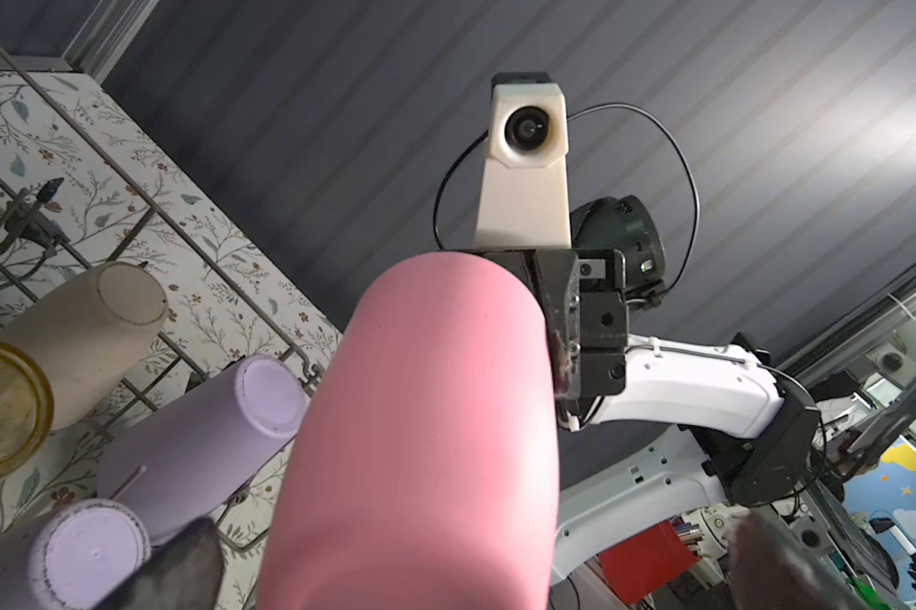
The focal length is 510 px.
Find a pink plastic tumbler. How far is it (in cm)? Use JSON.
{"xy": [407, 564], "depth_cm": 9.6}
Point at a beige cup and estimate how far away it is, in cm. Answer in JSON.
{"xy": [86, 332], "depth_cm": 32.5}
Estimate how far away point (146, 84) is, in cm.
74.7
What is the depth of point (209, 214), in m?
0.71
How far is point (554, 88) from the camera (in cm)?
22.8
